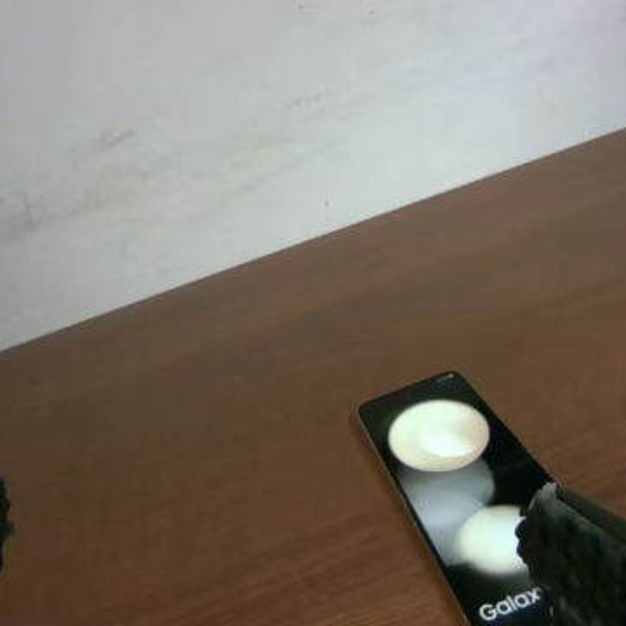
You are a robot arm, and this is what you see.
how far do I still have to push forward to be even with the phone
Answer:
15.9 cm
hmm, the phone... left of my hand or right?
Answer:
right
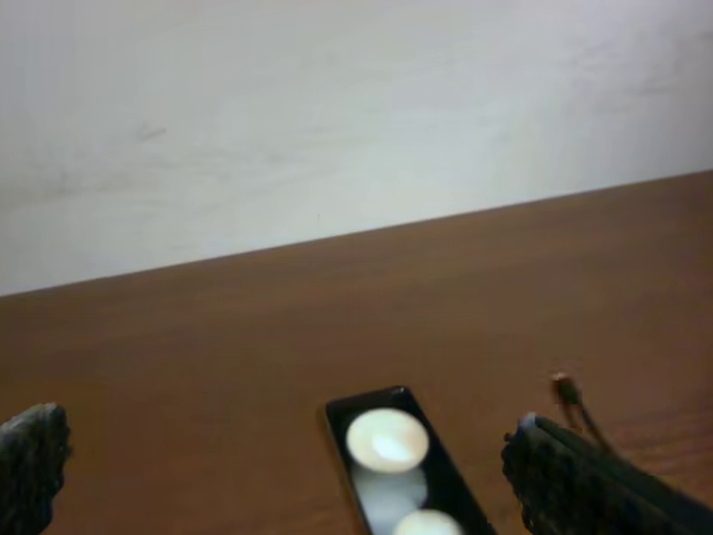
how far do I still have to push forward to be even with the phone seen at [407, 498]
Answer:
13.9 cm
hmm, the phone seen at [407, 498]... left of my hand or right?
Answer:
right
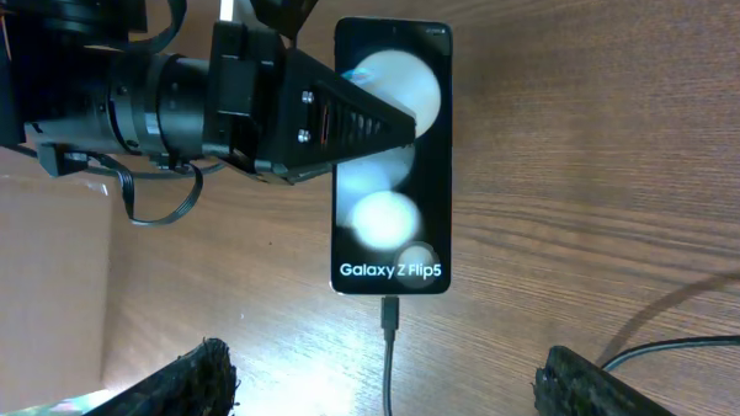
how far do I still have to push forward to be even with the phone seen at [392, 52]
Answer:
18.5 cm
